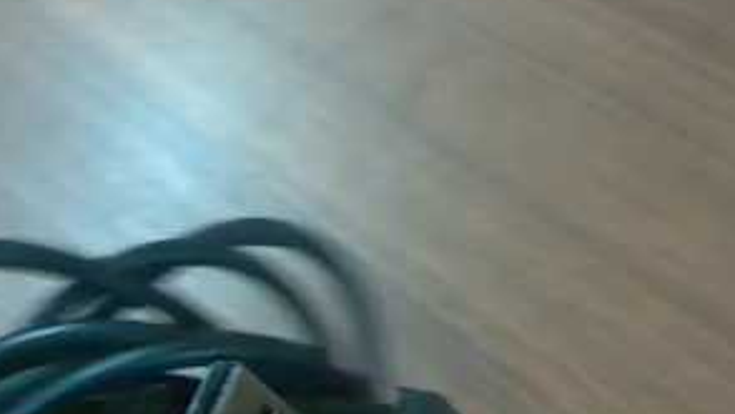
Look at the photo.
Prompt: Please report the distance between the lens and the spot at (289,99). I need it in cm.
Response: ~33.2 cm

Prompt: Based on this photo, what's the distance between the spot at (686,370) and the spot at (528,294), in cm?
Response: ~5.4 cm

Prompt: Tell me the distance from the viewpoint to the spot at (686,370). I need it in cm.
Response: ~27.5 cm

